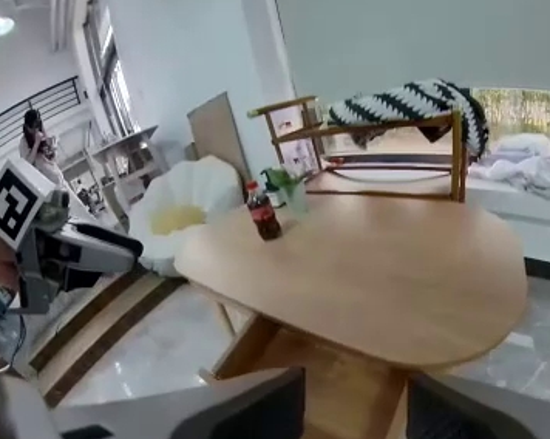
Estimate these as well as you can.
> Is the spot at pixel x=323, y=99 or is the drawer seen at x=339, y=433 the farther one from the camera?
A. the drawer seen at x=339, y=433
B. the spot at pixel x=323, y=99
B.
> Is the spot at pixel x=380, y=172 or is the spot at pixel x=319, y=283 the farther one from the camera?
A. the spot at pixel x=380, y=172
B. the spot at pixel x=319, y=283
A.
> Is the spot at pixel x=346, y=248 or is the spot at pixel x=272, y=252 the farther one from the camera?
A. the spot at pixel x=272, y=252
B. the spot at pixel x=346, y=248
A.
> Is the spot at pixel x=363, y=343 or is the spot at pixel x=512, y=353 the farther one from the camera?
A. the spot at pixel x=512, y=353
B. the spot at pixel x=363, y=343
A.
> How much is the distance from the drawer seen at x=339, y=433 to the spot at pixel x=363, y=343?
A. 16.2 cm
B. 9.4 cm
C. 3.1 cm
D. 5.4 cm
A.
